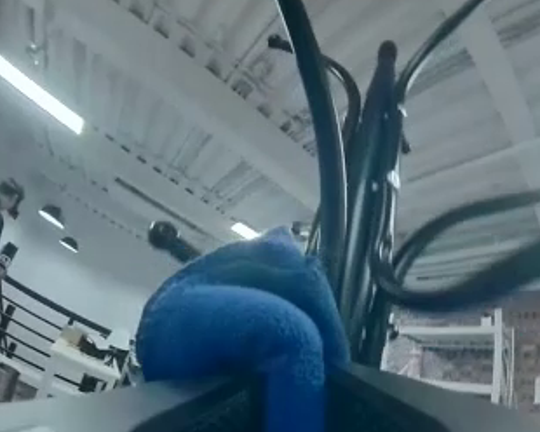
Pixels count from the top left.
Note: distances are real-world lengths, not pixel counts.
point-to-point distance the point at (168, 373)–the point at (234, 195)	3.23 meters
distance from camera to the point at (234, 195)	3.27 meters
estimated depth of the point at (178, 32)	1.72 meters
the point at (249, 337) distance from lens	0.08 meters
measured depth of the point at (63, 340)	1.97 meters
